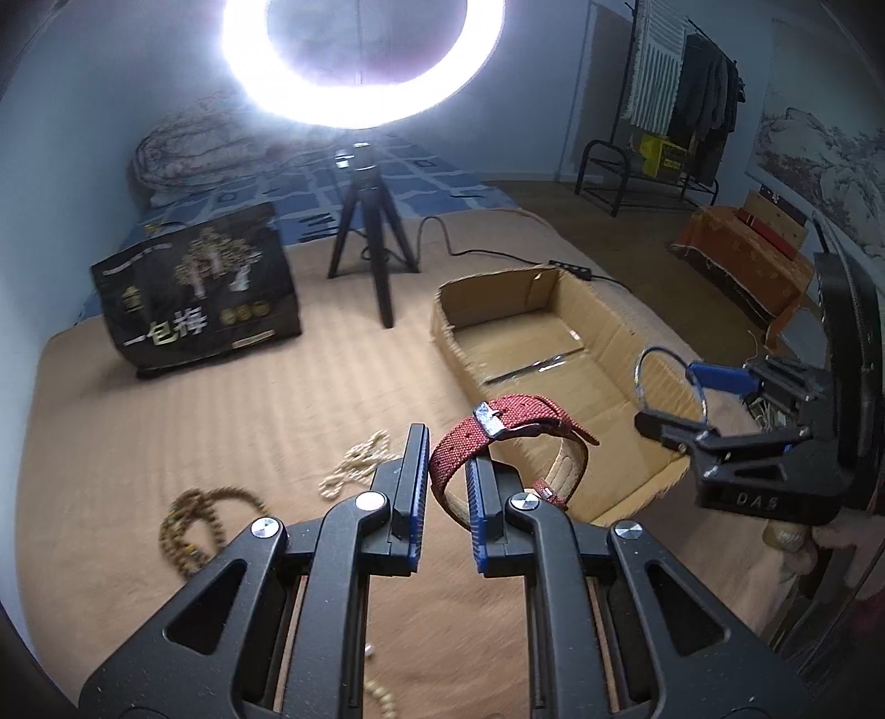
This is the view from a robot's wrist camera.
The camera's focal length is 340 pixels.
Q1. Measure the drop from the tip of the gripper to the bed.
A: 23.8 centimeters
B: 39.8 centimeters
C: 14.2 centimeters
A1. C: 14.2 centimeters

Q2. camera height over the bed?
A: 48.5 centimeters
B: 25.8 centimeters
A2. B: 25.8 centimeters

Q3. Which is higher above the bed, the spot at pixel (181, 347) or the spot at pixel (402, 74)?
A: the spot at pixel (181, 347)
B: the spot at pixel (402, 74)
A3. B: the spot at pixel (402, 74)

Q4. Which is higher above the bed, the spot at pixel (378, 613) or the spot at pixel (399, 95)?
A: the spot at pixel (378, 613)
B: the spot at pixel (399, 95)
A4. B: the spot at pixel (399, 95)

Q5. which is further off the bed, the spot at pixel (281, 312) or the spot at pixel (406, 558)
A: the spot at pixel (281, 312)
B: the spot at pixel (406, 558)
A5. B: the spot at pixel (406, 558)

